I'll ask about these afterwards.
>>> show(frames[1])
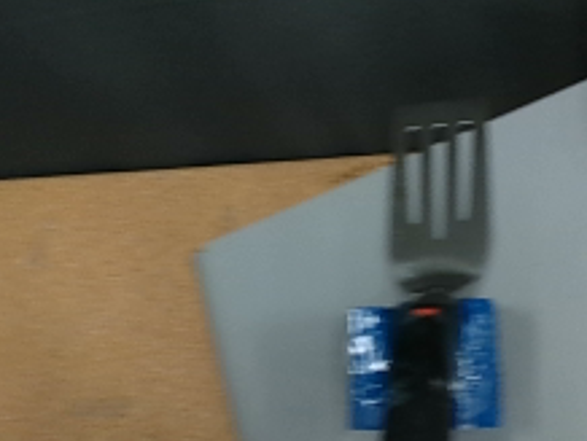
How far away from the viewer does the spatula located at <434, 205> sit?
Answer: 13.5 inches.
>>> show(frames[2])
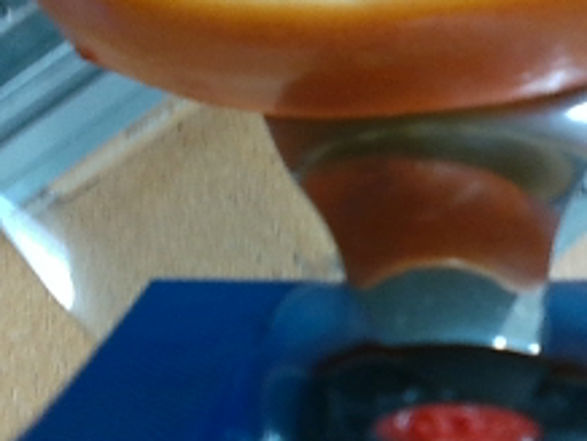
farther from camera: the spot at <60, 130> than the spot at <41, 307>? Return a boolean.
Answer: False
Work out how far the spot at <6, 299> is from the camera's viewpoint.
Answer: 16.0 inches.
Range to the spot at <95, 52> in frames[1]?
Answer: 22.8 inches.
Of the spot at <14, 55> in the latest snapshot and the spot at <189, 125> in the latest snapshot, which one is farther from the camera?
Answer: The spot at <189, 125> in the latest snapshot.
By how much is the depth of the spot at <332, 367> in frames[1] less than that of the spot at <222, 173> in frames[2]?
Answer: 3.3 inches.
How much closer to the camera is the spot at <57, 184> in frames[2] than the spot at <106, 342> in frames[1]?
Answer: 11.8 inches.
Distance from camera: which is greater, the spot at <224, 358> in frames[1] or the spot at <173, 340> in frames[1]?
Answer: The spot at <173, 340> in frames[1].
